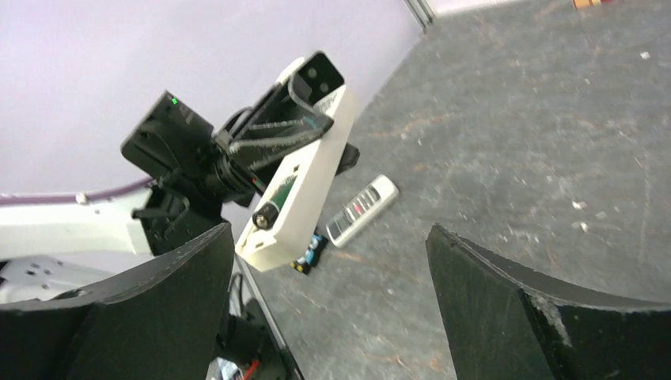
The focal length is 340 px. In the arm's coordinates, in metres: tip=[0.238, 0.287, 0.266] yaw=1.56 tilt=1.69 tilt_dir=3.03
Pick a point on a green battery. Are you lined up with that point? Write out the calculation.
Green battery: pixel (264, 218)
Where the gripper would land if lowered vertically: below the picture
Error right in the picture ≈ -0.031 m
Error up in the picture ≈ 0.017 m
Picture right, in the arm's axes = (cos(yaw), sin(yaw)) = (cos(1.56), sin(1.56)) = (0.011, 1.000)
Picture up, in the arm's axes = (-sin(yaw), cos(yaw)) = (-1.000, 0.011)
Move = error right · picture right + error up · picture up = -0.031 · (0.011, 1.000) + 0.017 · (-1.000, 0.011) = (-0.017, -0.031) m
New position = tip + move = (0.238, 0.287) + (-0.017, -0.031) = (0.221, 0.256) m
Length of the move = √((-0.017)² + (-0.031)²) = 0.035 m
Lined up (within 0.02 m)? 0.035 ≥ 0.02, so no
